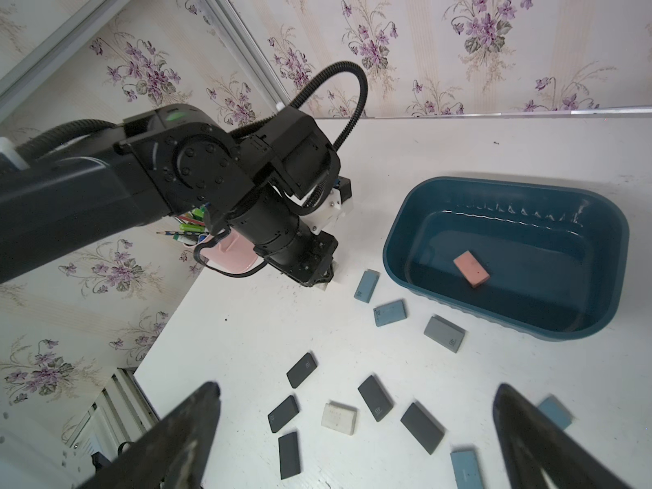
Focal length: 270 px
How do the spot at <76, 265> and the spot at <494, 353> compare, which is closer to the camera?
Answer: spot at <494, 353>
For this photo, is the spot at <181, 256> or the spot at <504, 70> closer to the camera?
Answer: spot at <504, 70>
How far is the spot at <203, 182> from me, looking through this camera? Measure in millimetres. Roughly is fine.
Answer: 219
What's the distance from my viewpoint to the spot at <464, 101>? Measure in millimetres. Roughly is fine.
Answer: 508
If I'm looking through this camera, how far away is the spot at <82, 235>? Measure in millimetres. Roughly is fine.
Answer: 204
